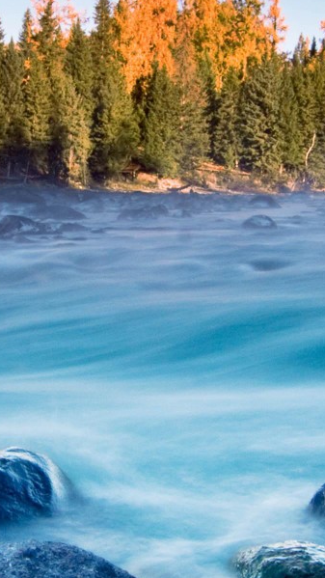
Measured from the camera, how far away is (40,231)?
90.1ft

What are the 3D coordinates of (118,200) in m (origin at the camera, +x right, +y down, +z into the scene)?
(-1.81, -3.62, 42.01)

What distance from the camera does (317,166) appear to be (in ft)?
188

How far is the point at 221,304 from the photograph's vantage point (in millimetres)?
15000

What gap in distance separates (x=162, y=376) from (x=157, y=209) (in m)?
24.6

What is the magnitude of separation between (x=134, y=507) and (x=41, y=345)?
5.99 m

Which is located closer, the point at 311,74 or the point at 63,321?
the point at 63,321

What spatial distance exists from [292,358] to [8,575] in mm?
7974

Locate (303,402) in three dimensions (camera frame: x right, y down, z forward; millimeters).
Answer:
(1311, 1059, 9538)

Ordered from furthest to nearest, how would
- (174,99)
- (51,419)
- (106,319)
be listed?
(174,99) > (106,319) > (51,419)

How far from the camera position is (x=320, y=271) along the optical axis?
19.1m

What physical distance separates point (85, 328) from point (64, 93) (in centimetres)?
3192

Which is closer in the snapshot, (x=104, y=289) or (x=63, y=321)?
(x=63, y=321)

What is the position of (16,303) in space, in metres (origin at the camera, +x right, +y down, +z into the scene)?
(-2.19, 0.22, 15.50)

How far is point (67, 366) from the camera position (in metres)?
11.6

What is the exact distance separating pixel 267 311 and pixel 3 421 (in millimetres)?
6119

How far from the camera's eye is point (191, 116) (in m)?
47.7

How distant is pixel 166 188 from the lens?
47942 millimetres

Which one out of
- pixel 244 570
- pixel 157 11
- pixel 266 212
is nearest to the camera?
pixel 244 570

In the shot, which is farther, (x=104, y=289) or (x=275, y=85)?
(x=275, y=85)

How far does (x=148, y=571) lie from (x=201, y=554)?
0.38 meters

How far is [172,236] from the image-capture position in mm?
27916

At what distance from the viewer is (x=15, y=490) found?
6181 millimetres
